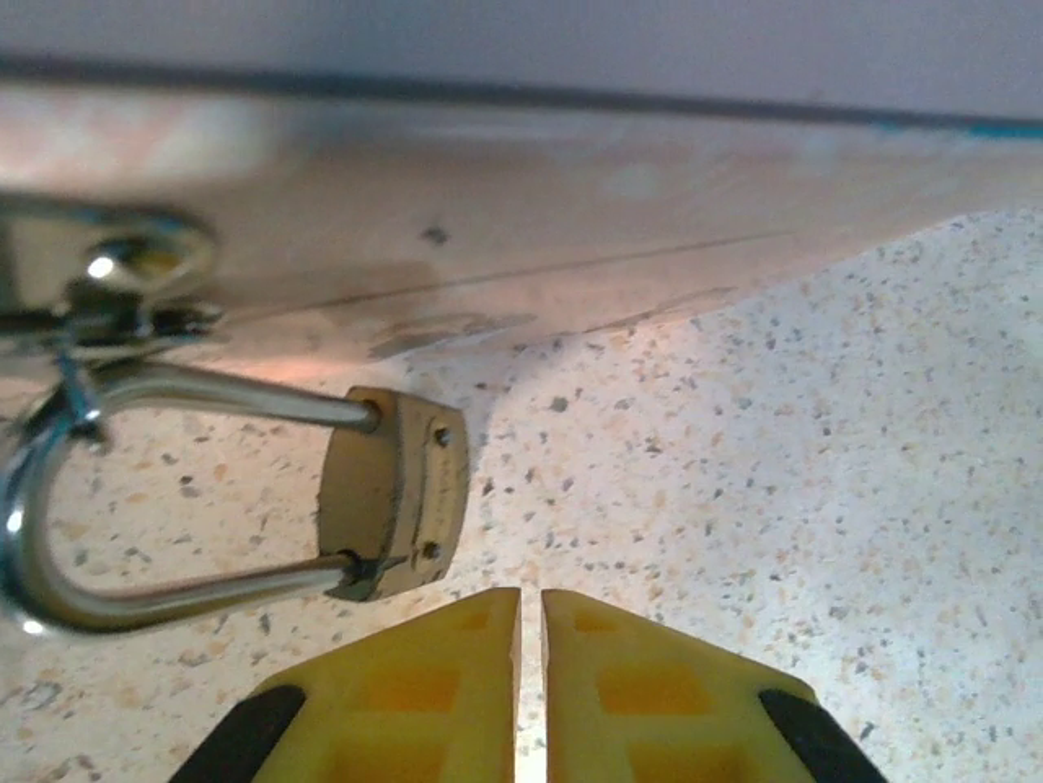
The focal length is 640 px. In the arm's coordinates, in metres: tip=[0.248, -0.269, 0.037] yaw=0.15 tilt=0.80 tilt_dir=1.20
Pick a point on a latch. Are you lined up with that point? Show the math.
Latch: at (139, 261)
Going straight down, the gripper lands at: (467, 604)
Offset right in the image: about -0.049 m
Offset up in the image: about 0.030 m
Image right, in the arm's axes = (cos(yaw), sin(yaw)) = (cos(0.15), sin(0.15)) = (0.989, 0.149)
Image up, in the arm's axes = (-sin(yaw), cos(yaw)) = (-0.149, 0.989)
Move = offset right * image right + offset up * image up = -0.049 * (0.989, 0.149) + 0.030 * (-0.149, 0.989) = (-0.053, 0.022) m
Goal = tip + move = (0.248, -0.269) + (-0.053, 0.022) = (0.195, -0.247) m
Distance to move = sqrt((-0.053)^2 + 0.022^2) = 0.057 m
Lined up (within 0.02 m)? 0.057 >= 0.02, so no
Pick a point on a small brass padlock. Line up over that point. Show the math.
Small brass padlock: at (391, 490)
Going straight down, the gripper lands at: (467, 604)
Offset right in the image: about -0.021 m
Offset up in the image: about 0.018 m
Image right, in the arm's axes = (cos(yaw), sin(yaw)) = (cos(0.15), sin(0.15)) = (0.989, 0.149)
Image up, in the arm's axes = (-sin(yaw), cos(yaw)) = (-0.149, 0.989)
Move = offset right * image right + offset up * image up = -0.021 * (0.989, 0.149) + 0.018 * (-0.149, 0.989) = (-0.023, 0.015) m
Goal = tip + move = (0.248, -0.269) + (-0.023, 0.015) = (0.225, -0.254) m
Distance to move = sqrt((-0.023)^2 + 0.015^2) = 0.027 m
Lined up already (within 0.02 m)? 0.027 >= 0.02, so no
